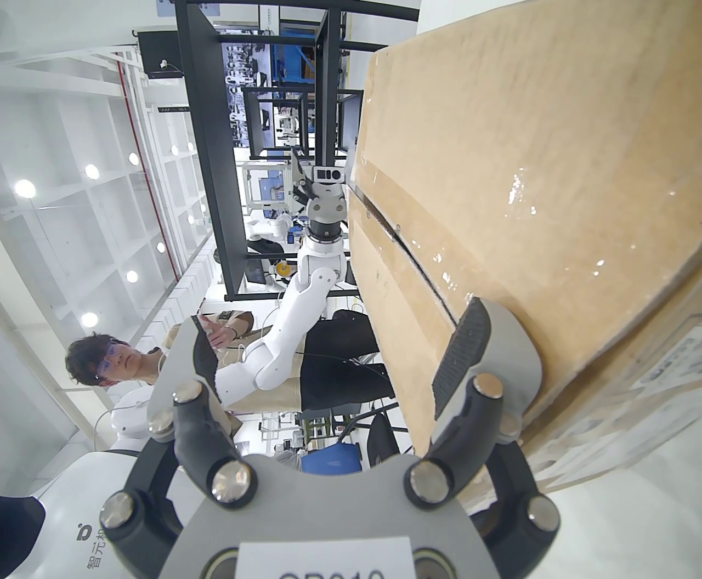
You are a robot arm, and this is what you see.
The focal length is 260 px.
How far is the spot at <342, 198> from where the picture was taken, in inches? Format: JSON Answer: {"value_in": 17.7}
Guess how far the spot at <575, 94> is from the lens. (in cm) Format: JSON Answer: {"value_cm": 6.3}
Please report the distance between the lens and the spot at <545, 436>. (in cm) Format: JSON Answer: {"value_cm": 8.6}
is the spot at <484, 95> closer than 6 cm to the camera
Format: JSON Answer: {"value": false}
